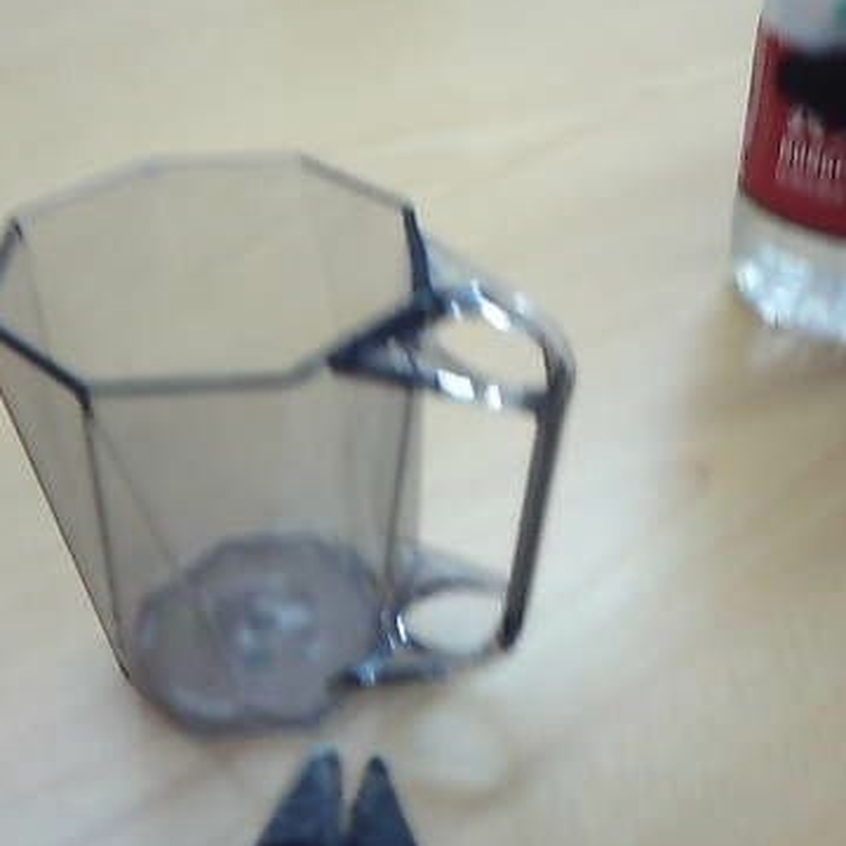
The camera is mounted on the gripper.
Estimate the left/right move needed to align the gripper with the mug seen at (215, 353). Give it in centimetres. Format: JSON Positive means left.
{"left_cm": 4.6}
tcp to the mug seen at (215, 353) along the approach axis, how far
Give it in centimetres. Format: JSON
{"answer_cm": 14.7}
